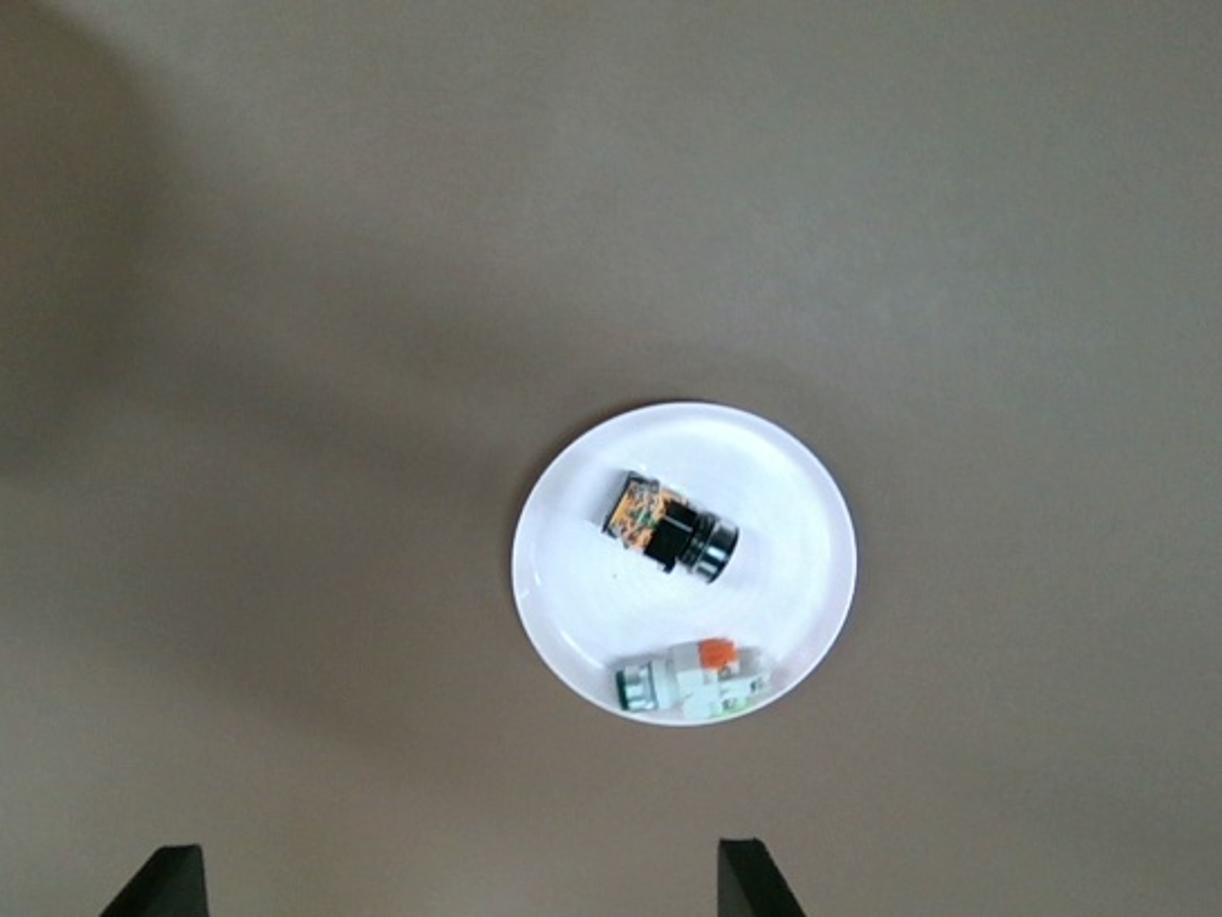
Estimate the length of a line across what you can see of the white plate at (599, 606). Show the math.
True size ≈ 18.4 cm
Opposite edges: (517, 598), (850, 525)
Apparent size = √((850 - 517)² + (598 - 525)²) = 341 px
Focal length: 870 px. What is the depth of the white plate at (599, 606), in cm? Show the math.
Distance = focal length · true size / apparent size = 870 · 18.4 / 341 = 46.9 cm
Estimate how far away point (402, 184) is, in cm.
44.6
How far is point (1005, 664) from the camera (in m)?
0.485
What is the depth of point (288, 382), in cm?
48.2
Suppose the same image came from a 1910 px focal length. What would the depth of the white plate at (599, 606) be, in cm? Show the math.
Distance = focal length · true size / apparent size = 1910 · 18.4 / 341 = 103.1 cm
